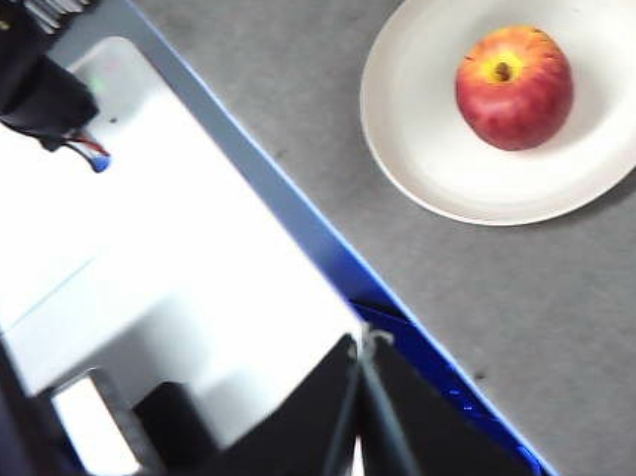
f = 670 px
With x increasing rightward, is the step dx from the apple at pixel 513,79 to the image centre positive?

No

If the camera can't move and both are equally far away, which of the plate at pixel 613,36 or the apple at pixel 513,79 would need a more telephoto setting to fill the picture?

The apple

Would recording the width of the apple at pixel 513,79 in place of the width of the plate at pixel 613,36 overestimate or underestimate the true width of the plate at pixel 613,36?

Underestimate

